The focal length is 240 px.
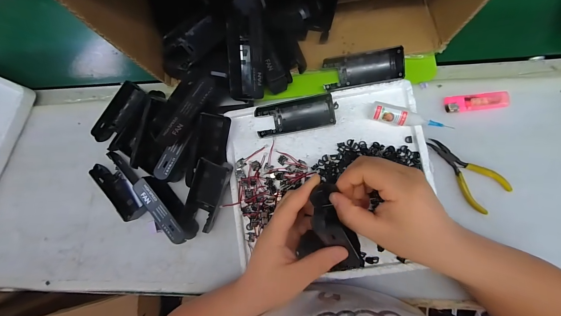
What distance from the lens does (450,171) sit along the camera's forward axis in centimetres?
32.7

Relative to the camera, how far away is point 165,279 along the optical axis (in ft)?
1.187

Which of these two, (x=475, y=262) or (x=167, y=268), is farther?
(x=167, y=268)

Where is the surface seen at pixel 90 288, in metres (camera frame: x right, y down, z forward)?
(-0.296, 0.204, 0.370)

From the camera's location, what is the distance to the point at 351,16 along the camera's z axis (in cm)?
36.1

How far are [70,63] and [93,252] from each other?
3.249 feet

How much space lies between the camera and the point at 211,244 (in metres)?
0.359

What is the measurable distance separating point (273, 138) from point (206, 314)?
23.5cm

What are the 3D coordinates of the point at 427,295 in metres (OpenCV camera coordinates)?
(0.197, 0.184, 0.317)

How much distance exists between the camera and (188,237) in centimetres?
34.7

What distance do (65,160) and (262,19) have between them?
38.9cm

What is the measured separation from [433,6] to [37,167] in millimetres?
672

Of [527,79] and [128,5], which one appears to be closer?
[128,5]

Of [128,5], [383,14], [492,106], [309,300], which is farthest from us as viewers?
[383,14]

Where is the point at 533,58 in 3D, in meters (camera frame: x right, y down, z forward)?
(0.377, -0.149, 0.353)

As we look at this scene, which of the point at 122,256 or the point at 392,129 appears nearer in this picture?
the point at 392,129

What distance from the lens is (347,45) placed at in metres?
0.357

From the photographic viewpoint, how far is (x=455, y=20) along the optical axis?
0.300 metres

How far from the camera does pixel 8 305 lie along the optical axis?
39.0 cm

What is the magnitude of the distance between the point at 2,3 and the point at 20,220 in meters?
0.784

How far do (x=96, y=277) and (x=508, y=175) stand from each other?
0.623 metres

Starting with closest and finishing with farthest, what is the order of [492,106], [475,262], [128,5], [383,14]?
[475,262]
[128,5]
[492,106]
[383,14]

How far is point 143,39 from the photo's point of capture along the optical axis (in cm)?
31.5
